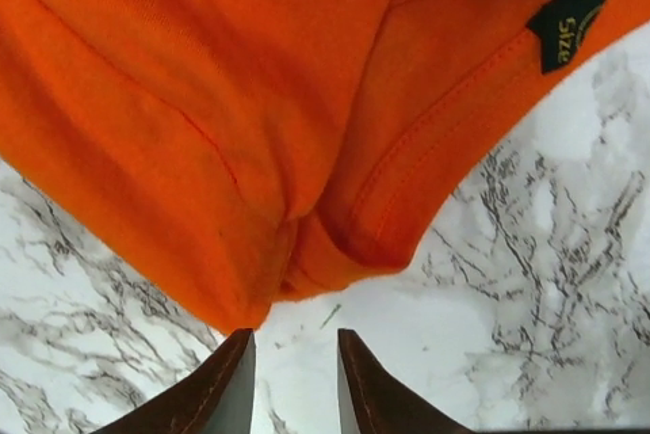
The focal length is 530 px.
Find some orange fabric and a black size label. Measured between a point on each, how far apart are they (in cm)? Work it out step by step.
Orange fabric: pixel (260, 115), depth ≈ 12.8 cm
Black size label: pixel (561, 23), depth ≈ 11.9 cm
Gap across the image ≈ 7.1 cm
Depth gap = 12.8 - 11.9 = 0.9 cm
Total distance = √(gap across the image² + depth gap²) = √(7.1² + 0.9²) = 7.2 cm
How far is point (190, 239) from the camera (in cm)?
15.5
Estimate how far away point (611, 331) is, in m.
0.190
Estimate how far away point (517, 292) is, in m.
0.182
